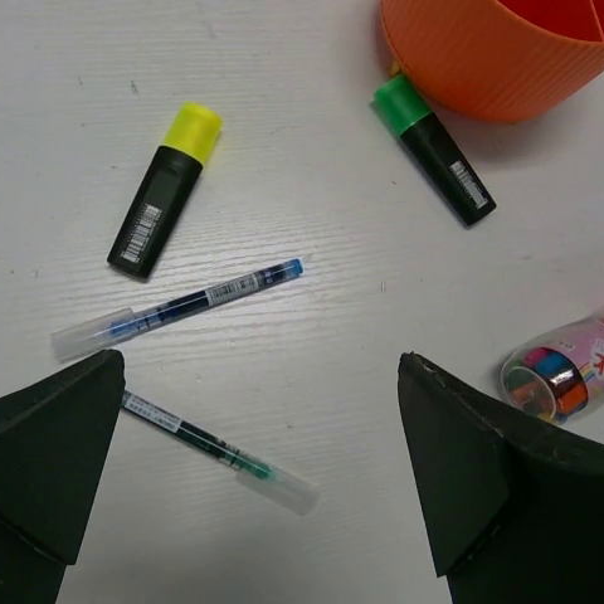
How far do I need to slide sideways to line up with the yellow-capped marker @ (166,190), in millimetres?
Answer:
56 millimetres left
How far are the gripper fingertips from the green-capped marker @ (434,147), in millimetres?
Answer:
roughly 224 millimetres
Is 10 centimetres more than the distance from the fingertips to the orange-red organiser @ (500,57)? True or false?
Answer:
false
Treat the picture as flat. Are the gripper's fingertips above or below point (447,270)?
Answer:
below
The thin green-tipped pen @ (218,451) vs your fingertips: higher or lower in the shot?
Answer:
lower
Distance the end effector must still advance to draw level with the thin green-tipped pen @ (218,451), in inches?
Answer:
roughly 1 inch
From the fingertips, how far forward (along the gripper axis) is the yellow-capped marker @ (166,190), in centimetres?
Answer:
roughly 14 centimetres
